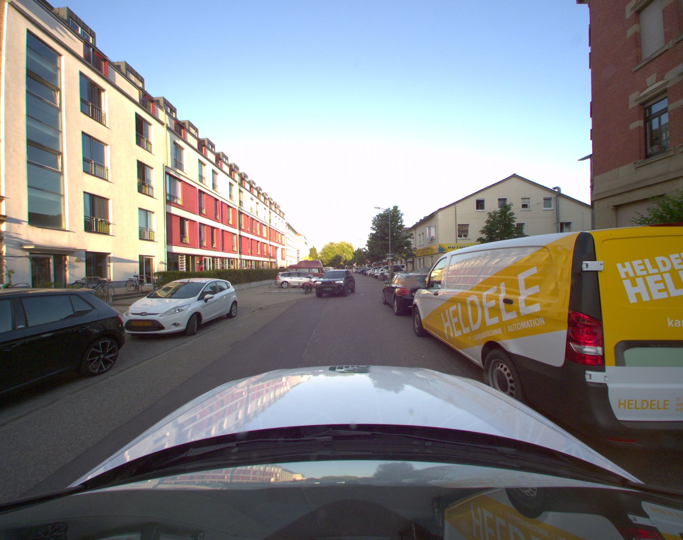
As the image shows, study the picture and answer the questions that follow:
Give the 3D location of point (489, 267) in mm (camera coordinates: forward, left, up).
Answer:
(3046, -1709, 16)

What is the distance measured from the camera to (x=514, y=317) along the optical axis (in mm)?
2477

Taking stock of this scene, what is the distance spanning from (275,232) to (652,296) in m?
57.9

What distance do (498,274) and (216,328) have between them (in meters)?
7.72

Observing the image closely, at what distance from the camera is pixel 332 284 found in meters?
14.3

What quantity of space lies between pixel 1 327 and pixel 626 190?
57.9ft

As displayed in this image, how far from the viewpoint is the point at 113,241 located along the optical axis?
17.0 m

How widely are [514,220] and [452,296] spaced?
26.3 meters

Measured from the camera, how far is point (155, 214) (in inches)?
822

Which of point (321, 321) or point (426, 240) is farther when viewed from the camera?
point (426, 240)

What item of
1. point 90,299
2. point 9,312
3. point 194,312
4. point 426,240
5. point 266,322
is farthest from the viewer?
point 426,240

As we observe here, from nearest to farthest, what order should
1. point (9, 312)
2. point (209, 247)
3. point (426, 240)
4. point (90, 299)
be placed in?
point (9, 312)
point (90, 299)
point (209, 247)
point (426, 240)

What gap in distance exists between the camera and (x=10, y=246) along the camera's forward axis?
1181 centimetres

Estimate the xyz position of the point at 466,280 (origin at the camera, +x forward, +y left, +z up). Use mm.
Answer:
(3580, -1677, -171)

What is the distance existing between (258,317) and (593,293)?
918 centimetres

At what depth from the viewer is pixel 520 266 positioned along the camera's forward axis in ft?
8.32

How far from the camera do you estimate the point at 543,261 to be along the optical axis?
226 centimetres

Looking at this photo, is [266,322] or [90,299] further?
[266,322]

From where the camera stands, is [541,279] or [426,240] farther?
[426,240]

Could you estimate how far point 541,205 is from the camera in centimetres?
2968

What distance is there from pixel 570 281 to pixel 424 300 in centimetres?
337

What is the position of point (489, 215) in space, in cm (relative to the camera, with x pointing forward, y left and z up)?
(2968, -1659, 607)

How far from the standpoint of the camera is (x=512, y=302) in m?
2.51
